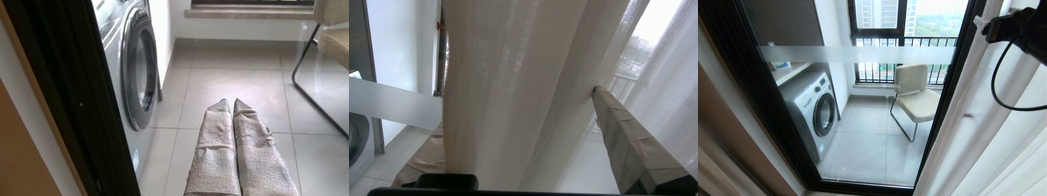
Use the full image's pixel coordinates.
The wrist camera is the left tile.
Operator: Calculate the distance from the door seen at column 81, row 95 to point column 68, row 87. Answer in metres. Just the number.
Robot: 0.04
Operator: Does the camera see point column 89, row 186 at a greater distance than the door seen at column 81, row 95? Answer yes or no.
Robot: Yes
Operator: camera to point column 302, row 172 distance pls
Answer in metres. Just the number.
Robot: 1.47
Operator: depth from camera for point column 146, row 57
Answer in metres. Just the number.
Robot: 1.50
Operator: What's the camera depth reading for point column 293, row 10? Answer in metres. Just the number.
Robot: 2.18
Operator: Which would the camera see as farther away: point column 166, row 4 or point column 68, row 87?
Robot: point column 166, row 4
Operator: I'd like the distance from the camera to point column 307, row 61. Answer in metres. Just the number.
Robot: 2.00
